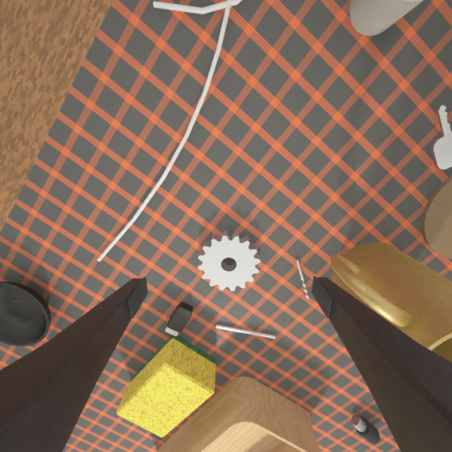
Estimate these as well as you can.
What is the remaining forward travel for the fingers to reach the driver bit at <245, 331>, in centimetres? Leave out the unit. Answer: 9.5
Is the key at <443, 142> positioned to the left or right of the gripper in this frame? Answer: right
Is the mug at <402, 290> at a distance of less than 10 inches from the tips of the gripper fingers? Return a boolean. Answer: True
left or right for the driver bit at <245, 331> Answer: right
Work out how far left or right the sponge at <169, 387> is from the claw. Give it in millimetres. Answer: left by 61
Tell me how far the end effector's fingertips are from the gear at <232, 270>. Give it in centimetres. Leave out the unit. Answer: 9.0
